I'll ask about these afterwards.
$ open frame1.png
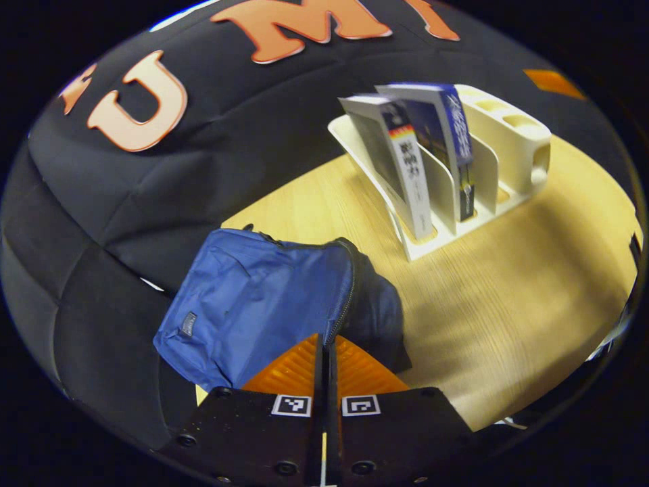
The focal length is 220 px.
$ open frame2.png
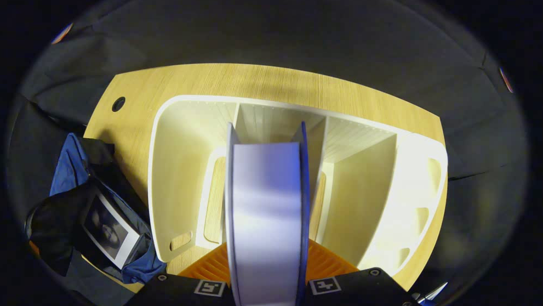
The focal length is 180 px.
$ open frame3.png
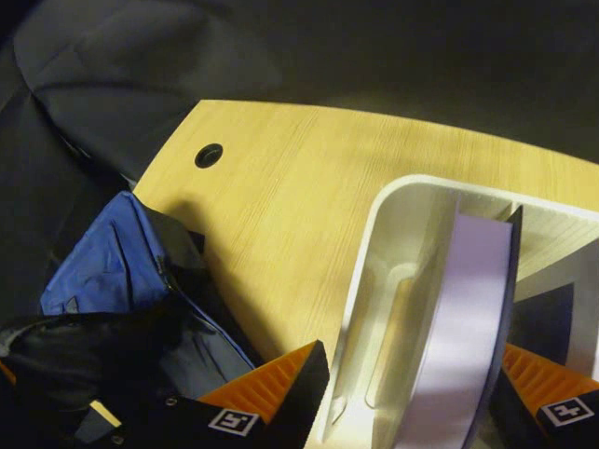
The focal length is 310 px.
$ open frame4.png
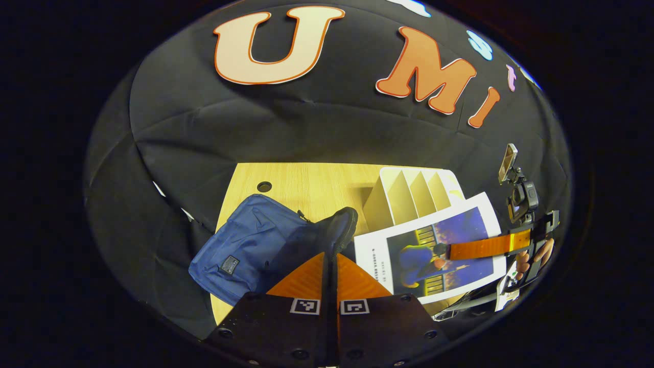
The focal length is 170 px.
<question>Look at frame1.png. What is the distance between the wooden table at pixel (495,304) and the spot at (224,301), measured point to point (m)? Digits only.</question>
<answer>0.393</answer>
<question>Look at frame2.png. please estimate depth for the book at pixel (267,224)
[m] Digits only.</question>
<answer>0.082</answer>
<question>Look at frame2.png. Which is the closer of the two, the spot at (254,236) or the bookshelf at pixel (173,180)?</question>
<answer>spot at (254,236)</answer>
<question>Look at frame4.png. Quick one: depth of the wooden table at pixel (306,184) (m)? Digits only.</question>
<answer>0.616</answer>
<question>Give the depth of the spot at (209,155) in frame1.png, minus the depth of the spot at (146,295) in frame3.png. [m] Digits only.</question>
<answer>0.227</answer>
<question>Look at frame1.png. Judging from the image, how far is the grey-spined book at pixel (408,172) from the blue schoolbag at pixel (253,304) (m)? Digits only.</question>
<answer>0.273</answer>
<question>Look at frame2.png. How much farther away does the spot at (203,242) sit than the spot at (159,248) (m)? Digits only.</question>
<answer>0.110</answer>
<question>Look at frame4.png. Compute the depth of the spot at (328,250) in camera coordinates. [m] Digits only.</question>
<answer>0.147</answer>
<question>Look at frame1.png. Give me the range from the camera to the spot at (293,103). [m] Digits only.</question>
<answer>0.427</answer>
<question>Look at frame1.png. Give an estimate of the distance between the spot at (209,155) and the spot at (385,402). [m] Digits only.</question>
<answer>0.648</answer>
